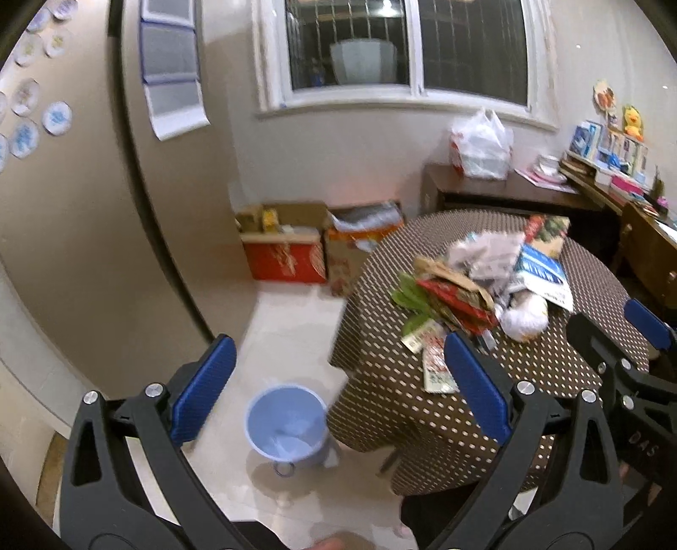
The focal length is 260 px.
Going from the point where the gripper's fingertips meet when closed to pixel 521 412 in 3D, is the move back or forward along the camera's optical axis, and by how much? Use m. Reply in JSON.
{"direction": "back", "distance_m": 0.076}

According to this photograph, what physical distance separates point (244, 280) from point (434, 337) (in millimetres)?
1081

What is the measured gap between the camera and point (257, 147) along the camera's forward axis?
126.1 cm

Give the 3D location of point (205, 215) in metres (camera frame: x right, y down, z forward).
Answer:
(-0.500, -0.168, 0.859)

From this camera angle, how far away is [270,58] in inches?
38.38

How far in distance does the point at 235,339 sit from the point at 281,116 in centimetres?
110.2

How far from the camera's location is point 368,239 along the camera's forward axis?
1171mm

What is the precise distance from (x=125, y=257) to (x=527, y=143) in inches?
67.84

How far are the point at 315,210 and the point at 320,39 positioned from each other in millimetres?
989

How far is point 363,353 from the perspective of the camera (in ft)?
0.936

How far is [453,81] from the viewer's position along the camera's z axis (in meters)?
1.007

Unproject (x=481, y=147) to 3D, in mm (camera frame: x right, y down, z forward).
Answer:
(591, -475, 911)

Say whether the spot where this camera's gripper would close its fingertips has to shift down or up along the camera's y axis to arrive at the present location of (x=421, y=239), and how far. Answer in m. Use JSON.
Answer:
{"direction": "up", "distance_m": 0.074}

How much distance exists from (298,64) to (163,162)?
977 millimetres

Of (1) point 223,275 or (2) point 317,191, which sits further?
(2) point 317,191

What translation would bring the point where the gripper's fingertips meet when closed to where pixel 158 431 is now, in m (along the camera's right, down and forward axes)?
(-0.050, 0.012, -0.084)

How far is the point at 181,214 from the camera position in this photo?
71.9 centimetres

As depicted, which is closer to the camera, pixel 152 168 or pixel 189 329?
pixel 152 168

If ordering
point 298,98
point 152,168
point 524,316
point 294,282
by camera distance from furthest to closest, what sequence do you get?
point 294,282 → point 298,98 → point 152,168 → point 524,316

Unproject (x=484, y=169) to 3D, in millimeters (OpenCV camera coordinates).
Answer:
(616, -393, 948)

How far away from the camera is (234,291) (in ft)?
3.573

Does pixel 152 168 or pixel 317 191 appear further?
pixel 317 191

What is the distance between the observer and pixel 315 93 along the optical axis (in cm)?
117.4

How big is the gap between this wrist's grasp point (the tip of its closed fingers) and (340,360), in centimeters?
37.4

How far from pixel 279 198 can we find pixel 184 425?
1.457m

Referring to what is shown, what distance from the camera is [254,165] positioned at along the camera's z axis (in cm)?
132.4

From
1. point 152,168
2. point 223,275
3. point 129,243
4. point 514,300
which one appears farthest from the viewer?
point 223,275
